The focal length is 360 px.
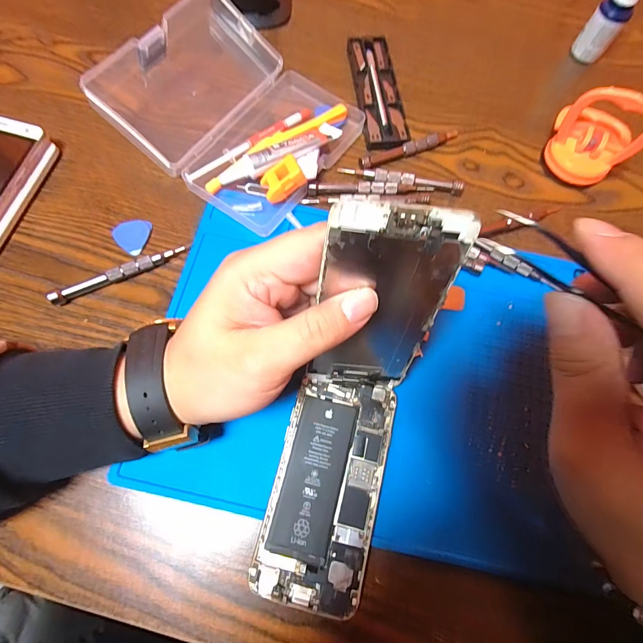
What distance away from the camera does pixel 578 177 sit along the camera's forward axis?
30.9cm

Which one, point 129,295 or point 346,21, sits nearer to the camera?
point 129,295

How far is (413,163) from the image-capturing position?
0.32 m

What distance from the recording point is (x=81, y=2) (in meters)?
0.37

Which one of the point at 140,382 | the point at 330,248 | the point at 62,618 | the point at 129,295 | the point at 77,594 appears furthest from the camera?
the point at 62,618

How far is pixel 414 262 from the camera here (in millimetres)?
162

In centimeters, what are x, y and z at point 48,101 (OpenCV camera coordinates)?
(-24.7, -19.9, 32.1)

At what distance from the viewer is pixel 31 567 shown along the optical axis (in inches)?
8.40

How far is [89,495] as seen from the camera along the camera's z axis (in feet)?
0.74

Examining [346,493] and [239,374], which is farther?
[346,493]

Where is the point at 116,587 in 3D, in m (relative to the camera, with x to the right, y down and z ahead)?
(-0.122, 0.159, 0.212)

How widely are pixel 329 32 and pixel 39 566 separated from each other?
50.1 cm

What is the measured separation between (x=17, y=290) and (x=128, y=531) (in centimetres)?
19.3

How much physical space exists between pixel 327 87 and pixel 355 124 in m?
0.06

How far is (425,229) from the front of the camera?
0.492 ft

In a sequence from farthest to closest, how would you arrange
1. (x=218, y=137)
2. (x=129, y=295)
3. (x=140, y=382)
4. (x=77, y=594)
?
(x=218, y=137) > (x=129, y=295) > (x=77, y=594) > (x=140, y=382)

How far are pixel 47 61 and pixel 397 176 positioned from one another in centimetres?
34.9

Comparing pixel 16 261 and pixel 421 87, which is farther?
pixel 421 87

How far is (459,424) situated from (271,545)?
144 mm

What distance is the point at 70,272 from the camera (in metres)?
0.27

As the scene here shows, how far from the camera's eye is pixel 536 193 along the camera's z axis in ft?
1.02

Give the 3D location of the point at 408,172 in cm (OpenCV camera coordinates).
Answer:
(7.6, -13.0, 31.1)

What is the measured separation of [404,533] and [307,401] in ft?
0.34
